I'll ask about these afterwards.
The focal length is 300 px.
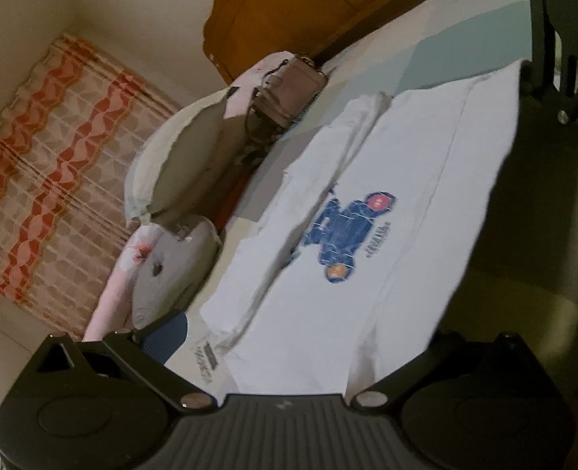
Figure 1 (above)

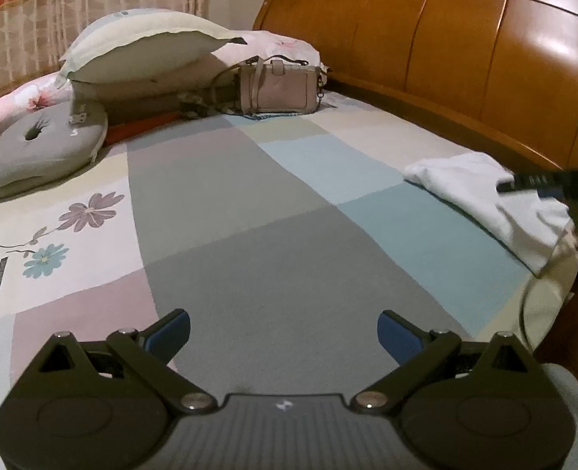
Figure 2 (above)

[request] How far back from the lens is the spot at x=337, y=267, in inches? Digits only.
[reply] 12
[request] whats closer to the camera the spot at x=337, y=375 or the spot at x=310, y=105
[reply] spot at x=337, y=375
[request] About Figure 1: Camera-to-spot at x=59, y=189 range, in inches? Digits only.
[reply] 78
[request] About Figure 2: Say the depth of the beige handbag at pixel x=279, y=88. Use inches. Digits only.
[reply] 28
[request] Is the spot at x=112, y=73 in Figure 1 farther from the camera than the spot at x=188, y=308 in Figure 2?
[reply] Yes
